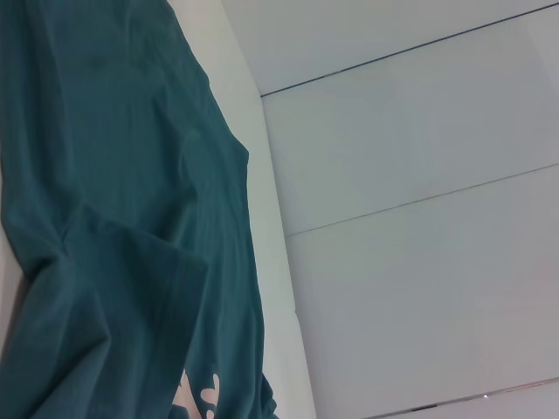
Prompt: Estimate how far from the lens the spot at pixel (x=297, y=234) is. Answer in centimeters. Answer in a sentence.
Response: It's 111.3 centimetres away.

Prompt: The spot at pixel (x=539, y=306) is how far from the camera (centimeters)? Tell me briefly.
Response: About 92.0 centimetres.

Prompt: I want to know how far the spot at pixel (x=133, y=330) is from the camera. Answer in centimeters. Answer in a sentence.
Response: That's 30.4 centimetres.

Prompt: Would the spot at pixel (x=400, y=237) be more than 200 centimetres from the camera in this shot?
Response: No.

